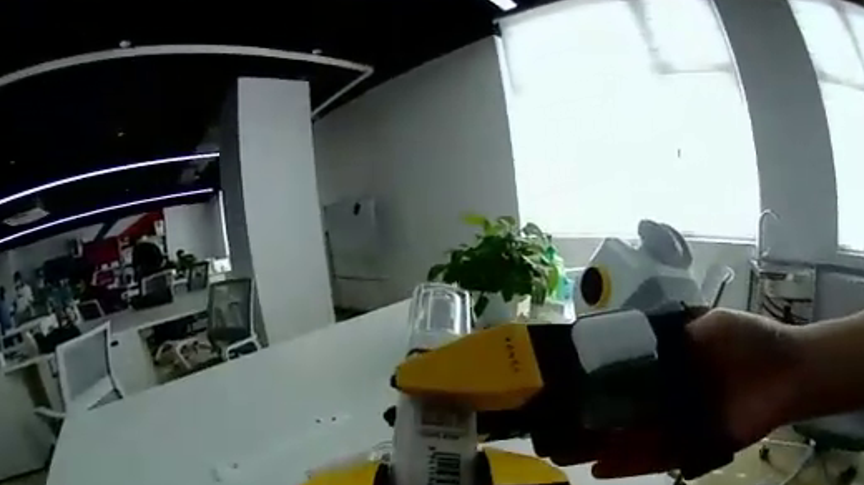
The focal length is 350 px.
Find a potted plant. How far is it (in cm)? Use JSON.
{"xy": [505, 268], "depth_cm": 100.1}
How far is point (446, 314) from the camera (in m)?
0.14
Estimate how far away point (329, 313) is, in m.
3.25
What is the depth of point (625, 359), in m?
0.11
